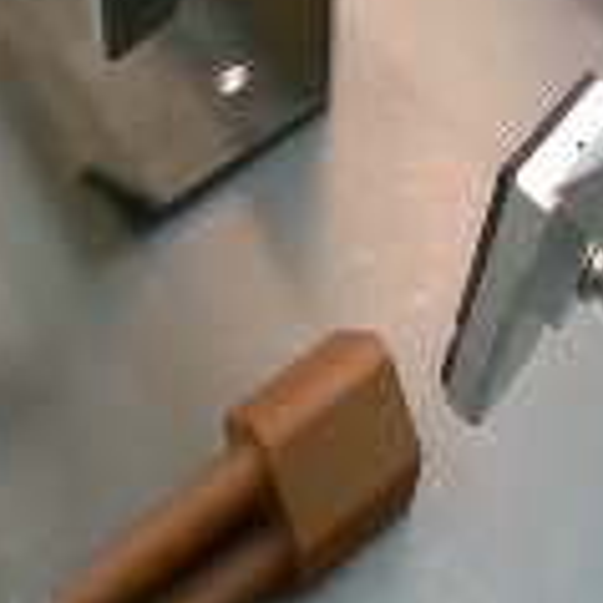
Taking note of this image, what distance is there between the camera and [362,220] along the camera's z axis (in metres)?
0.290

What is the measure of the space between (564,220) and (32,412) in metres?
0.188

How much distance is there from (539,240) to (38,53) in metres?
0.236

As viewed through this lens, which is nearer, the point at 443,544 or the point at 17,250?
the point at 443,544

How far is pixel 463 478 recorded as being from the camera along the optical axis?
0.240m

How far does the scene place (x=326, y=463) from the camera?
0.680ft

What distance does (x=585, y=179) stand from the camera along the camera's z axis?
103 millimetres

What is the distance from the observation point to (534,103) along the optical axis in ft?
1.053

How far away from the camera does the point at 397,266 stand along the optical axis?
0.279 m

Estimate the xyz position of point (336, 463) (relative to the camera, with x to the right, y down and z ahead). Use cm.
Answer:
(0.9, 3.2, 20.9)

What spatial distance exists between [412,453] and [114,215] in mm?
133

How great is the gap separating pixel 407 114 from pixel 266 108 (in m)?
0.056

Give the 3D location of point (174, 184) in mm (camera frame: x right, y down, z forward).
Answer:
(-46, -32, 287)

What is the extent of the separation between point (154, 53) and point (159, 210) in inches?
2.55

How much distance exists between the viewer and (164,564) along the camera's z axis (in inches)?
7.63

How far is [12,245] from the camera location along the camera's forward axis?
281 millimetres

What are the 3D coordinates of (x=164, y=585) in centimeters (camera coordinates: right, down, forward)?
(-3.6, 5.6, 20.5)

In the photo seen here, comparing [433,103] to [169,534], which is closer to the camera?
[169,534]

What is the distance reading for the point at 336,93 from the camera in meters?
0.322

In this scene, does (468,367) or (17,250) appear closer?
(468,367)

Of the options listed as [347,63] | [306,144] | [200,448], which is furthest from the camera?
[347,63]

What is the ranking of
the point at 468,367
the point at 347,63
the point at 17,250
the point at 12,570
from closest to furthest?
the point at 468,367, the point at 12,570, the point at 17,250, the point at 347,63

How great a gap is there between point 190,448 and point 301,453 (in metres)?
0.052
